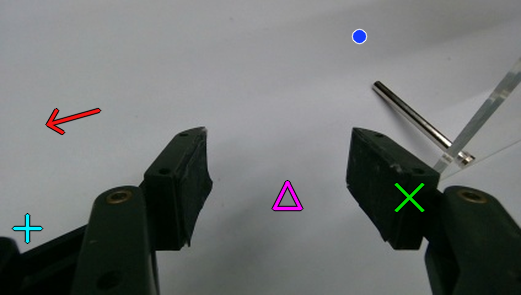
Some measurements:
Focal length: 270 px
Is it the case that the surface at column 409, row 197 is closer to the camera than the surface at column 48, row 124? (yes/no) Yes
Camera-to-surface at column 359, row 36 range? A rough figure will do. About 202 millimetres
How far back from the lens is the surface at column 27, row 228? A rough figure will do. About 115 millimetres
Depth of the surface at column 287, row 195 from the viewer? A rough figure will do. About 133 millimetres
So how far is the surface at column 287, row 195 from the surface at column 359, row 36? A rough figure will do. About 144 millimetres
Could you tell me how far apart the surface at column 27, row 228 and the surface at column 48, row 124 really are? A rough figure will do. About 56 millimetres
